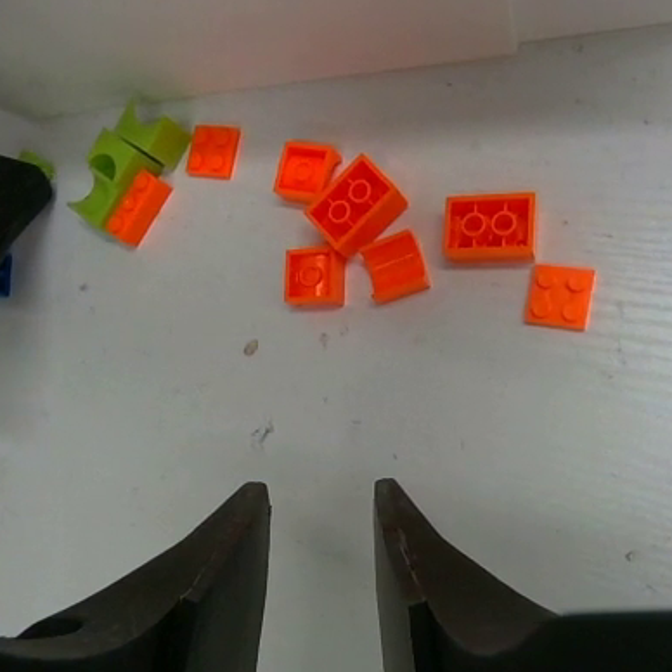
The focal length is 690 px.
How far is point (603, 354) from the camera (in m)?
0.180
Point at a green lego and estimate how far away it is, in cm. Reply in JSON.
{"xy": [161, 137], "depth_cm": 21.6}
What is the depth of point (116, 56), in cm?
19.8
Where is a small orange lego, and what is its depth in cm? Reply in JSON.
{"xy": [558, 302], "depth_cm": 18.2}
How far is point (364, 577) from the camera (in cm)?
19.9
